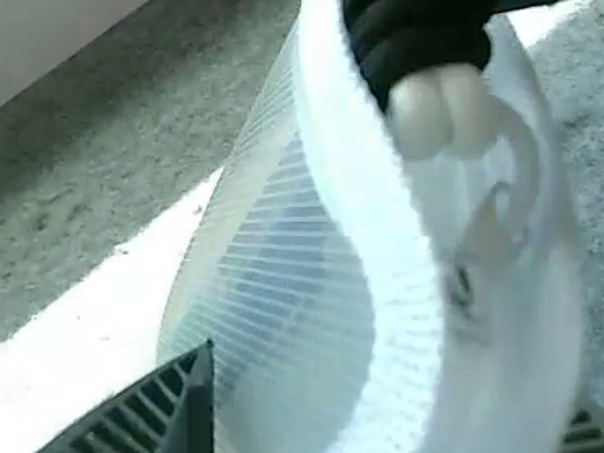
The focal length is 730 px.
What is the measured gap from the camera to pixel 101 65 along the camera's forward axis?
483 mm

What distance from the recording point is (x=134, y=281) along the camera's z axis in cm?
34.0

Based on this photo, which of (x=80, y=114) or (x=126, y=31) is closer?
(x=80, y=114)

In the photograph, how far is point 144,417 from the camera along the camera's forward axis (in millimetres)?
110

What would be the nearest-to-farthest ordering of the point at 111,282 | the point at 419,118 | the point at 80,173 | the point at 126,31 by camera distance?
the point at 419,118, the point at 111,282, the point at 80,173, the point at 126,31

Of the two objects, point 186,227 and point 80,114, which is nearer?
point 186,227

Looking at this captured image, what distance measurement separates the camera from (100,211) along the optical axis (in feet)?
1.252

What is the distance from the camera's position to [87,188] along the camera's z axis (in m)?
0.399

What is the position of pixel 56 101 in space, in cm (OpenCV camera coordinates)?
(-16.0, -8.1, 47.0)

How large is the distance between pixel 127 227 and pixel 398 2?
0.954 ft

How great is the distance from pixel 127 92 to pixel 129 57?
0.040 m

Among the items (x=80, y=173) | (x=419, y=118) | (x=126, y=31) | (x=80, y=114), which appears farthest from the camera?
(x=126, y=31)

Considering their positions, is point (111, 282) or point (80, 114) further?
point (80, 114)

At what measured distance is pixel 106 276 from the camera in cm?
34.7

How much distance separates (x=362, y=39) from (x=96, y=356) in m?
0.251

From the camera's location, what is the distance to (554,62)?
1.194ft

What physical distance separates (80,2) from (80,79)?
58 mm

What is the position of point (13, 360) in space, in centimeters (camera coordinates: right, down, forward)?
(-13.2, 6.1, 32.6)

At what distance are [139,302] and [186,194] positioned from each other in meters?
0.067

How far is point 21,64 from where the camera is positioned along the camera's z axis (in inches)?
19.11

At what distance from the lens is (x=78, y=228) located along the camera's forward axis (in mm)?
377

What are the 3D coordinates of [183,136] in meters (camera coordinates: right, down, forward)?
(-0.066, -0.050, 0.406)

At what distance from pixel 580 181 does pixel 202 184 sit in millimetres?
174
